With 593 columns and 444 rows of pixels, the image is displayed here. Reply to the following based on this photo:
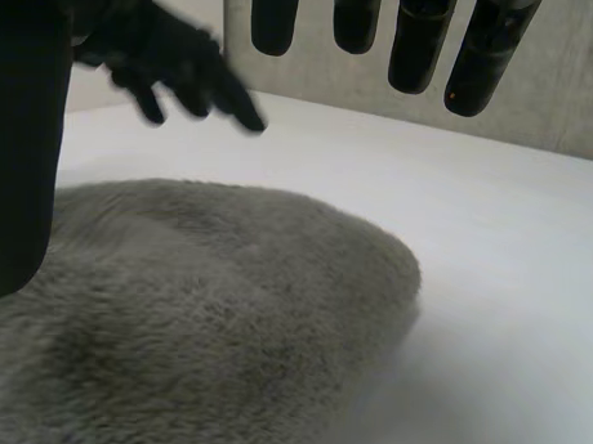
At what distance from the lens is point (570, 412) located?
23.4 cm

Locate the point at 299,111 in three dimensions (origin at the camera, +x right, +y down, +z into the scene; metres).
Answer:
(0.004, -0.166, 0.769)

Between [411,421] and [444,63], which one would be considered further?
[444,63]

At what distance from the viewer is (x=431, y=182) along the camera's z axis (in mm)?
504

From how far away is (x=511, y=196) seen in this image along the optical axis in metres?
0.478

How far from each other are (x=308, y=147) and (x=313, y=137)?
4.9 centimetres

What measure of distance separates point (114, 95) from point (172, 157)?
0.307 meters

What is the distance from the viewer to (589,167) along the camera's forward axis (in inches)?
22.72

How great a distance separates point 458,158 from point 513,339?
332 millimetres

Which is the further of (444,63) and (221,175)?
(444,63)

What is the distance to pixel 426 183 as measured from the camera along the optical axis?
0.500m

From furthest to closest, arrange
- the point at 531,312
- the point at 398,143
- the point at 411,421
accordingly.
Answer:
the point at 398,143 → the point at 531,312 → the point at 411,421

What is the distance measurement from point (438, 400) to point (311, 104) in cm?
64.1

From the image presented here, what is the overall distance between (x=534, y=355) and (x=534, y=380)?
2.0 centimetres

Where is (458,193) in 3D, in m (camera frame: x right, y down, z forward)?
(0.147, -0.026, 0.478)

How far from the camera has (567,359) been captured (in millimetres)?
267

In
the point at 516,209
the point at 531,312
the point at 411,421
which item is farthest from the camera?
the point at 516,209

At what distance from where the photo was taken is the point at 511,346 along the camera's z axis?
27.4 cm

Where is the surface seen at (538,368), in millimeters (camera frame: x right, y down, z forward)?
(120, 73, 260)

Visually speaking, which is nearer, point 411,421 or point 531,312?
point 411,421

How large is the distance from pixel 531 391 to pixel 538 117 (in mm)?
473

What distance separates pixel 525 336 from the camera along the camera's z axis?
0.928 feet

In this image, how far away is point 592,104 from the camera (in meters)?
0.592
